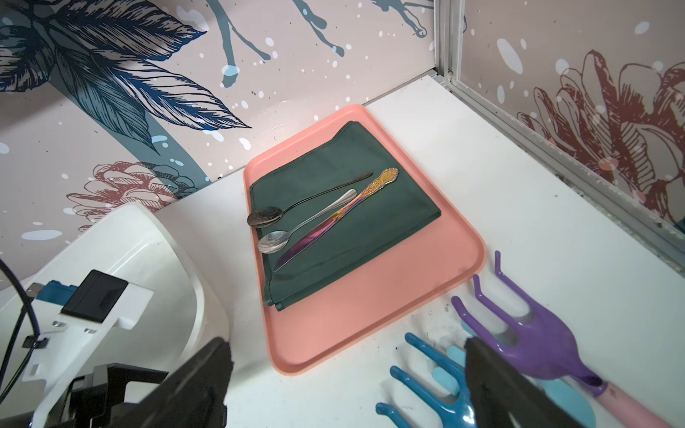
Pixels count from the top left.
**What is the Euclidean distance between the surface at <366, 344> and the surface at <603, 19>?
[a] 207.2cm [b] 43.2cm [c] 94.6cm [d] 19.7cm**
b

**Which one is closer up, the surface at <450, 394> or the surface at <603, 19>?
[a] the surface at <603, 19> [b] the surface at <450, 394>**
b

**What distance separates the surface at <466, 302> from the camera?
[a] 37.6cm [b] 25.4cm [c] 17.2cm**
b

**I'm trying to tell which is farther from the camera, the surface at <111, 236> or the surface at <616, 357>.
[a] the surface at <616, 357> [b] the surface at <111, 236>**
b

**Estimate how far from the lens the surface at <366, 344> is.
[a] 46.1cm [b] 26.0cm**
b

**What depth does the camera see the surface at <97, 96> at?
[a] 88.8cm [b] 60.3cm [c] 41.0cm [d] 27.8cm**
c

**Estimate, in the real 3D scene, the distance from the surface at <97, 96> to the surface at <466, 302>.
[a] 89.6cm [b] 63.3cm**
b

